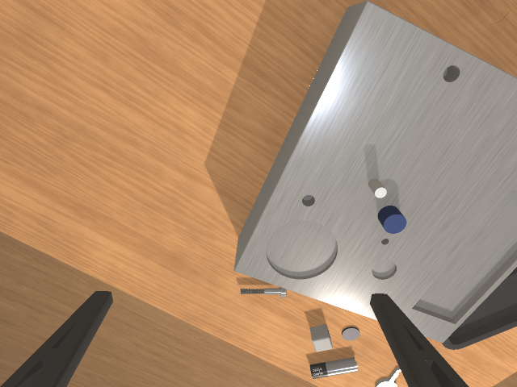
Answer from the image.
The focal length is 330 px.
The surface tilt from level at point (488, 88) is 0°.
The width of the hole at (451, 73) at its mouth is 1 cm.
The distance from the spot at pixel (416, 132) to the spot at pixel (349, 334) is 23 cm.
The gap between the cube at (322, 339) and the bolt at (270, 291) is 6 cm.
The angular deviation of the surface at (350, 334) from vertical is 90°.
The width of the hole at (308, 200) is 1 cm.
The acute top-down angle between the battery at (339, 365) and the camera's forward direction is 72°.
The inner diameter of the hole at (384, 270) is 2 cm.
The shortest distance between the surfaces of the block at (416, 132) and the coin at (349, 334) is 6 cm.
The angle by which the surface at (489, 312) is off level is 0°.
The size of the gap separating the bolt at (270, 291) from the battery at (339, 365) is 11 cm.
